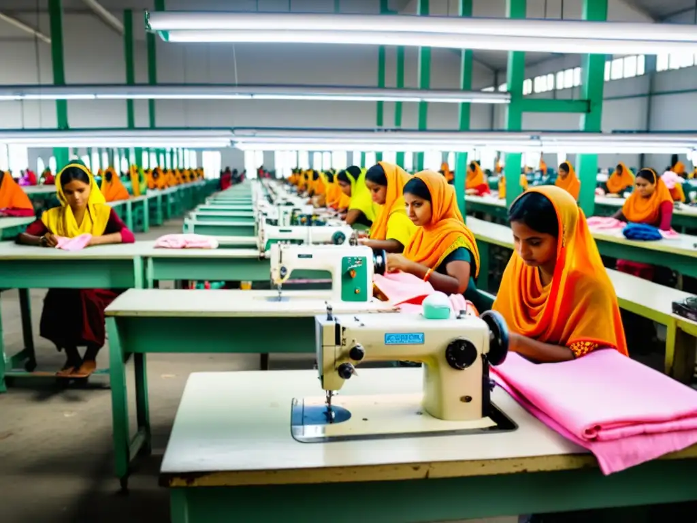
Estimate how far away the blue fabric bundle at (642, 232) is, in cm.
494.1
